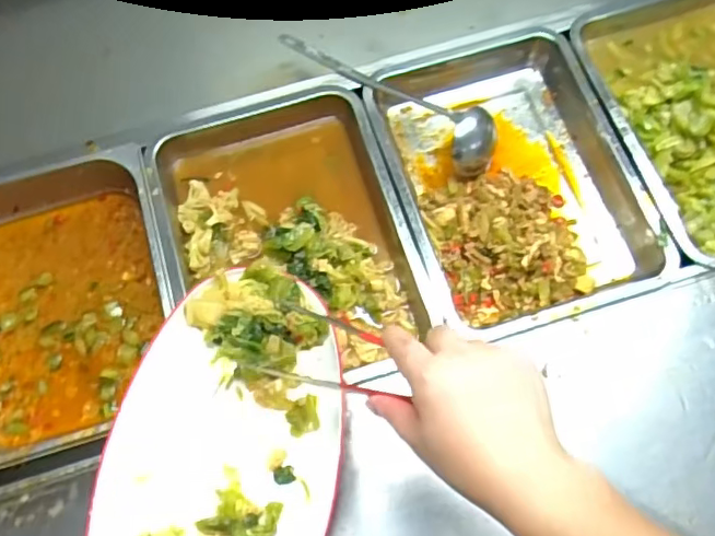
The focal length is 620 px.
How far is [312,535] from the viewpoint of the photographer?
1.535 ft

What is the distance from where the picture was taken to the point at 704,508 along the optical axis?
0.573 metres

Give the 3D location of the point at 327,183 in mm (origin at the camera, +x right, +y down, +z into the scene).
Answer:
(-36, -101, 732)

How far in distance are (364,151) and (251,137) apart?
0.449ft

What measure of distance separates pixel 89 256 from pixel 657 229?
2.090ft

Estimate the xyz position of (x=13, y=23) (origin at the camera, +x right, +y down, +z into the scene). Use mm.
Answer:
(-458, -326, 820)

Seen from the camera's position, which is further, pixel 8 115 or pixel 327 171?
pixel 8 115

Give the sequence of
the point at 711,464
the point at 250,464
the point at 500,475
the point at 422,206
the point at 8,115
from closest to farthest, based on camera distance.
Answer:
the point at 500,475 < the point at 250,464 < the point at 711,464 < the point at 422,206 < the point at 8,115

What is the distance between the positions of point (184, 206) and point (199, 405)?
268mm

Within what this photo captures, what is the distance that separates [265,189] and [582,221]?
373 mm

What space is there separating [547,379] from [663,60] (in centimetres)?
42.8

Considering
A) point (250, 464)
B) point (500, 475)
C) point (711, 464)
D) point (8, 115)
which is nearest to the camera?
point (500, 475)

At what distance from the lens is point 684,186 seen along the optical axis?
692 millimetres

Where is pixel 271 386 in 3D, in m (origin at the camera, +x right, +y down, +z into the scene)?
(-0.076, 0.105, 0.546)

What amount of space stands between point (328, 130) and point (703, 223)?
1.430ft

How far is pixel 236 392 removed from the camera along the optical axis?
53.7 cm

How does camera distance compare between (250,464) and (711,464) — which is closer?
(250,464)

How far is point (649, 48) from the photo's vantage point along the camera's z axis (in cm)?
75.9

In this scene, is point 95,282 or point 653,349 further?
point 95,282

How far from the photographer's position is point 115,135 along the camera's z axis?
0.838m

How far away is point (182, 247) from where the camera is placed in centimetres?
67.8

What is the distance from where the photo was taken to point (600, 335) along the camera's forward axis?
0.624 meters

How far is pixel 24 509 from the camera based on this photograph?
0.586 metres
